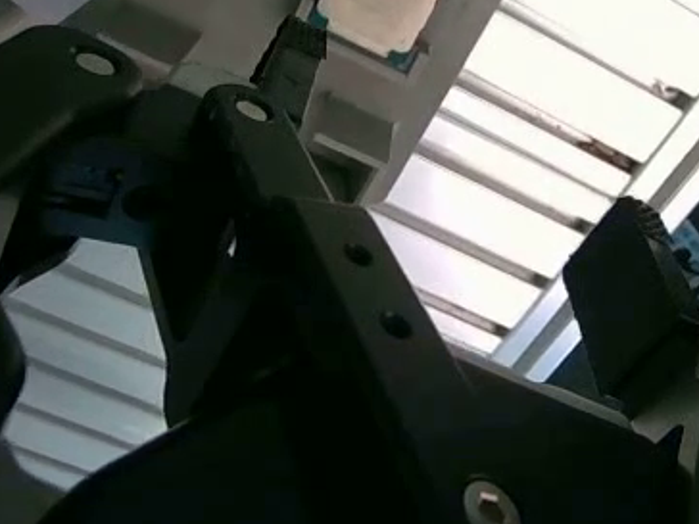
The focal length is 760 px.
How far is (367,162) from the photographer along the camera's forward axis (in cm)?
31.4

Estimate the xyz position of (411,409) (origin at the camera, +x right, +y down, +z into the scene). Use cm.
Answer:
(0.6, 1.3, 7.0)

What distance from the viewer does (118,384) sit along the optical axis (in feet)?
1.547

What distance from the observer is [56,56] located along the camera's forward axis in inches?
3.94

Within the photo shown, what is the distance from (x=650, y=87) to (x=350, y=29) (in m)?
0.138

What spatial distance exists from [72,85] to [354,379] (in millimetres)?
54

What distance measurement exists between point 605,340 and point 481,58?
21.9cm

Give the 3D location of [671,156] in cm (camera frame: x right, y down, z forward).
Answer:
(15.2, -4.9, 34.5)

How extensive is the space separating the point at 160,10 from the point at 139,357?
0.213 meters

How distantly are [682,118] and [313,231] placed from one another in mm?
302

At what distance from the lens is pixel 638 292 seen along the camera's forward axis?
0.435 feet

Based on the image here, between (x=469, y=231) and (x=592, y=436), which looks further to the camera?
(x=469, y=231)

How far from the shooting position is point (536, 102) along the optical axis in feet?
1.107

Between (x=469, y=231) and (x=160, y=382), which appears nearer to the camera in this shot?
(x=469, y=231)

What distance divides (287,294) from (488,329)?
0.349 meters

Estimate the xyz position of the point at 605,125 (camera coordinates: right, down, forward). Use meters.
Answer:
(0.119, -0.063, 0.341)

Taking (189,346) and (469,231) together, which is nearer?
(189,346)

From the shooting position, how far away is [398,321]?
8.1 centimetres

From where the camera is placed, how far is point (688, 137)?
339mm

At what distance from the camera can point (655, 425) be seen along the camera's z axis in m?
0.109

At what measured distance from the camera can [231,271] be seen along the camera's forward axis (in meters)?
0.095

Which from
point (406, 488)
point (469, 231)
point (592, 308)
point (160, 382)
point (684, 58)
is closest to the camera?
point (406, 488)

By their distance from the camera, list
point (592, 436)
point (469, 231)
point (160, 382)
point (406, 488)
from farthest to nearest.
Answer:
point (160, 382) > point (469, 231) > point (592, 436) > point (406, 488)
